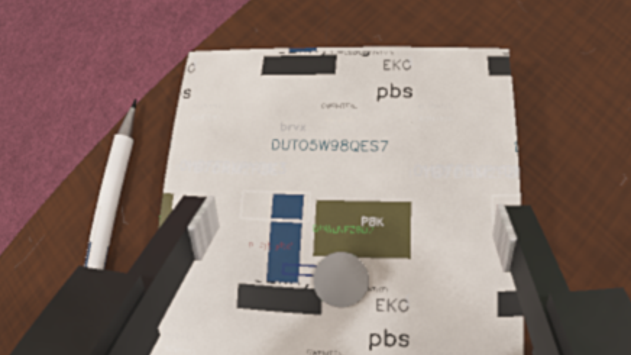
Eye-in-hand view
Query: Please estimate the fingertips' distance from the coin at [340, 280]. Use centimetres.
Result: 5.5
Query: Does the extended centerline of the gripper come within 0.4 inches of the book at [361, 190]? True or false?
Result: False
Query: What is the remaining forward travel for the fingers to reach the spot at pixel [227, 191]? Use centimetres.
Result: 5.5
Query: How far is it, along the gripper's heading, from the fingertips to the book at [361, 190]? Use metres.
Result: 0.054
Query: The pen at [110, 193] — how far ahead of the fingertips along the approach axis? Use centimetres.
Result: 6.6
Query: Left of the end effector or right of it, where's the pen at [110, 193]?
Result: left
